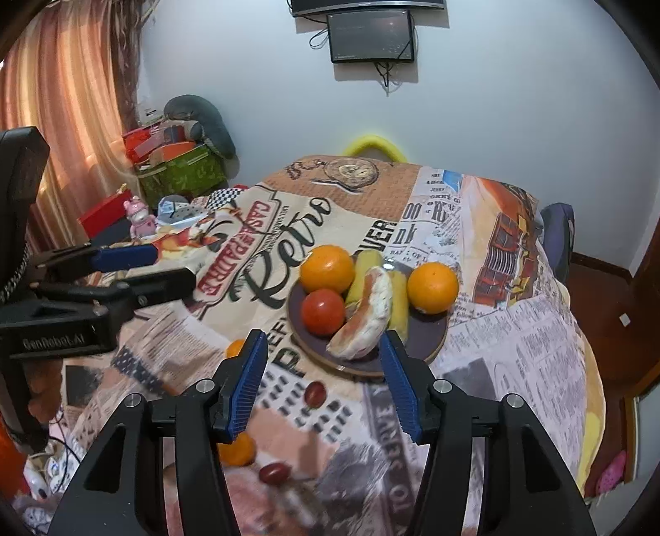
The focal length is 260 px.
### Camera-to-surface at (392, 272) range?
318 millimeters

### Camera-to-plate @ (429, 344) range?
256 millimeters

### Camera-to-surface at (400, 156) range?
1202 millimeters

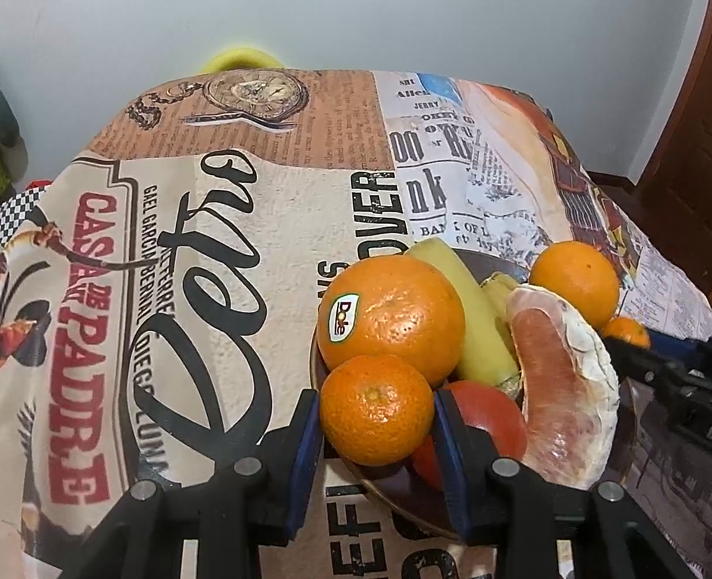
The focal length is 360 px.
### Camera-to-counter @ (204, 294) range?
204 millimeters

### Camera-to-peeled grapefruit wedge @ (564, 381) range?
132 millimeters

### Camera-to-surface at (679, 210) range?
1317 millimeters

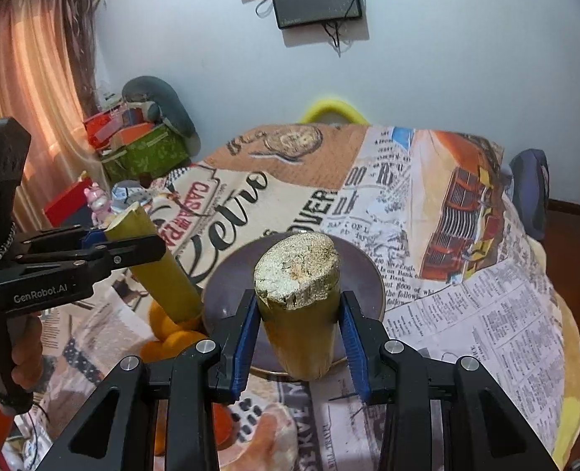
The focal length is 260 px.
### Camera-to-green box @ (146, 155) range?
1302 millimeters

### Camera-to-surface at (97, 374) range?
212 millimeters

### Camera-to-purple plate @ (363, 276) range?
273 millimeters

